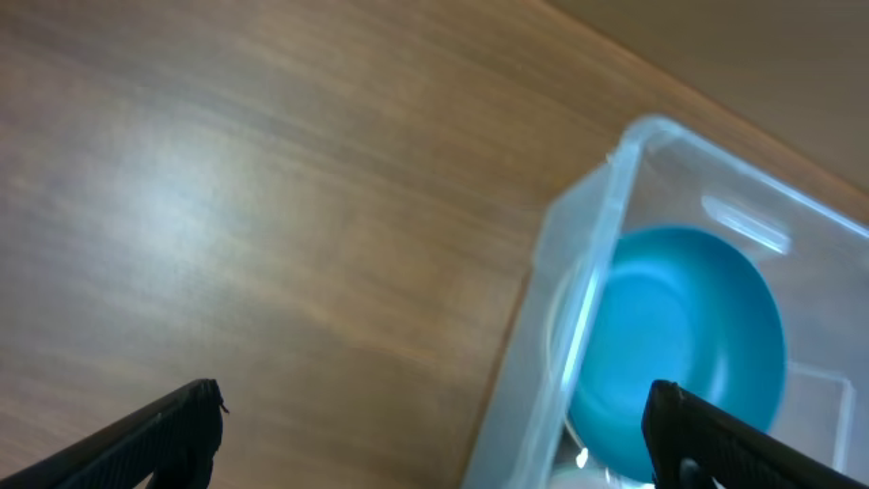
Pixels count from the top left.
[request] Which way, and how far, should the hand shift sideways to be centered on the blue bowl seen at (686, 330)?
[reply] The horizontal offset in the image from the tool tip to the blue bowl seen at (686, 330) is 21.8cm right.
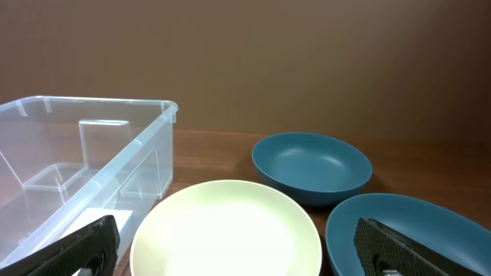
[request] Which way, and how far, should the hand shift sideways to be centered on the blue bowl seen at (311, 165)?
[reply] The horizontal offset in the image from the tool tip to the blue bowl seen at (311, 165) is 13.1cm right.
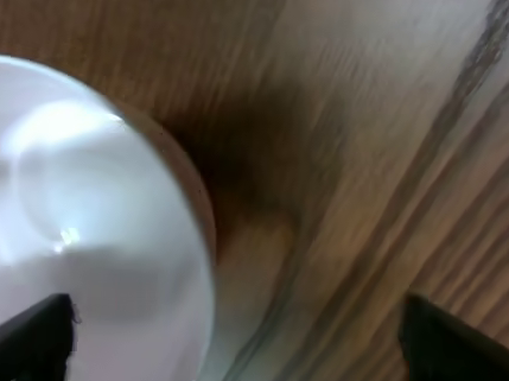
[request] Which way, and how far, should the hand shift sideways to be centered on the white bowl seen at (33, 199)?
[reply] The horizontal offset in the image from the tool tip to the white bowl seen at (33, 199) is 8.4cm left.
